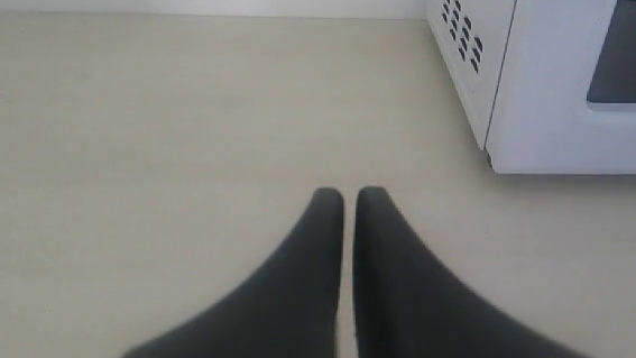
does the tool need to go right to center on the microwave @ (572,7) yes
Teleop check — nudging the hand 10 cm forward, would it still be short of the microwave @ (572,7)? yes
